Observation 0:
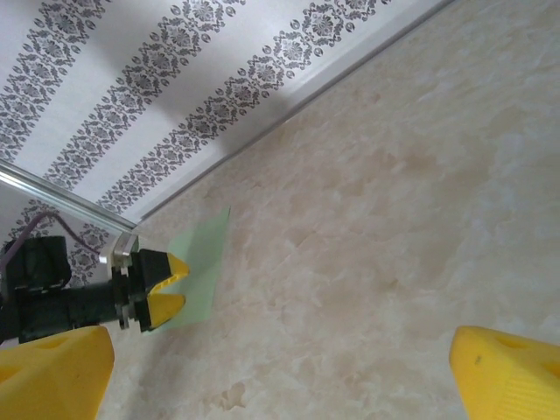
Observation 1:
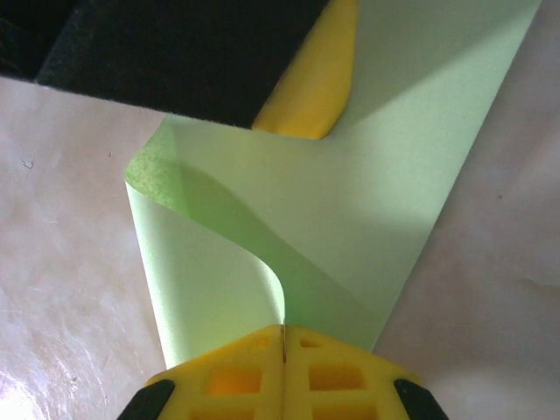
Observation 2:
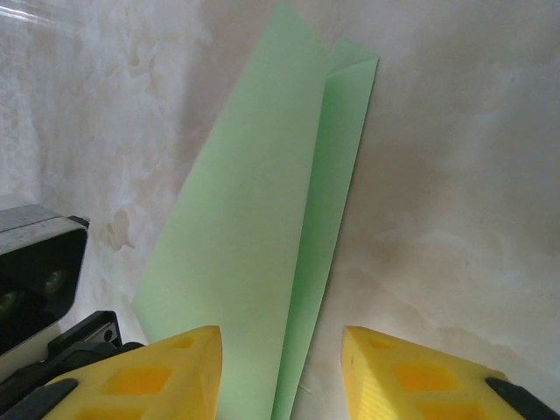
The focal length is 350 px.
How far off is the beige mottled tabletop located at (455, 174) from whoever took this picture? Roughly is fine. 9 centimetres
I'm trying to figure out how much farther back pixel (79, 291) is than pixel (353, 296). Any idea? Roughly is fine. 20 centimetres
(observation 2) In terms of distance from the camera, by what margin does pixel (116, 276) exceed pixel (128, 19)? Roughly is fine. 5 centimetres
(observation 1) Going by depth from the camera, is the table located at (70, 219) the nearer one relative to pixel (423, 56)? no
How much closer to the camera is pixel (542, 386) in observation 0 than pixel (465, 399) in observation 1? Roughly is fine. 2 centimetres
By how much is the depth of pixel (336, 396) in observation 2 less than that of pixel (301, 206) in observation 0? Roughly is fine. 34 centimetres
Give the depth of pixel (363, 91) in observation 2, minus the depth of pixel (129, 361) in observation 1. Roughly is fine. -2 centimetres
